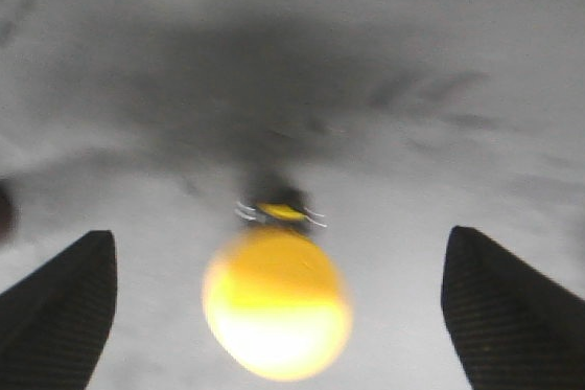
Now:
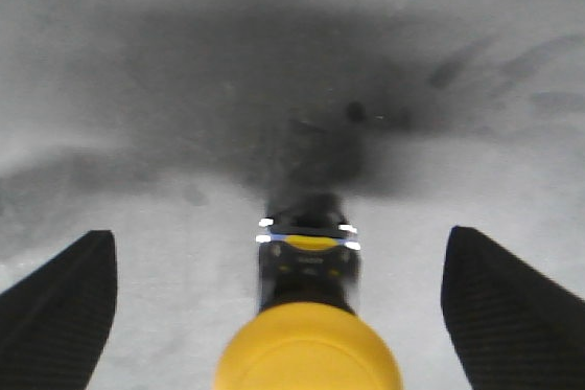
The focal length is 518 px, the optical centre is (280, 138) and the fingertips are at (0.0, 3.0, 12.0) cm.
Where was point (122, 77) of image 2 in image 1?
[138, 90]
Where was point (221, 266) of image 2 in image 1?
[211, 247]
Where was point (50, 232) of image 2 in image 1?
[73, 218]
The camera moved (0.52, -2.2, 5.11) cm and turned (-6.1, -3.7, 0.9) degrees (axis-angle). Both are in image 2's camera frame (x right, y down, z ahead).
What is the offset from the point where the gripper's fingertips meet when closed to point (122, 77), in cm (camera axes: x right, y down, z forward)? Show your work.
In image 1: (138, 90)
Lens distortion: small
Corrected for the turn = (138, 90) rotated by (6.1, 3.7, -0.9) degrees = (170, 37)
Parallax in x = 170 − 122 = 48 px
Pixels from centre = 170 − 280 = -110 px
Depth = (focal length × move right − pixels from centre × move ahead) ÷ parallax = (518 × 0.52 − (-110) × 5.11) ÷ 48 = (269.36 − (-562.1)) ÷ 48 = 831.46 ÷ 48 = 17.3 cm
Right of the camera = (x − centre x) × depth ÷ focal length = (122 − 280) × 17.3 ÷ 518 = -5.3 cm
Down from the camera = (y − centre y) × depth ÷ focal length = (77 − 138) × 17.3 ÷ 518 = -2.0 cm
Offset = (right, down, depth) − fingertips = (-5.3, -2.0, 17.3) − (0.0, 3.0, 12.0) = (-5.3, -5.0, 5.3) cm
Between the fingers? no
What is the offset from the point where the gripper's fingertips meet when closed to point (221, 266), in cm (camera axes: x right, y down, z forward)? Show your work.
In image 1: (211, 247)
Lens distortion: small
Corrected for the turn = (211, 247) rotated by (6.1, 3.7, -0.9) degrees = (247, 191)
Parallax in y = 191 − 266 = -75 px
Pixels from centre = 191 − 138 = 53 px
Depth = (focal length × move down − pixels from centre × move ahead) ÷ parallax = (518 × (-2.2) − 53 × 5.11) ÷ (-75) = (-1139.6 − 270.83) ÷ (-75) = -1410.43 ÷ (-75) = 18.8 cm
Right of the camera = (x − centre x) × depth ÷ focal length = (221 − 280) × 18.8 ÷ 518 = -2.1 cm
Down from the camera = (y − centre y) × depth ÷ focal length = (266 − 138) × 18.8 ÷ 518 = 4.6 cm
Offset = (right, down, depth) − fingertips = (-2.1, 4.6, 18.8) − (0.0, 3.0, 12.0) = (-2.1, 1.6, 6.8) cm
Between the fingers? no
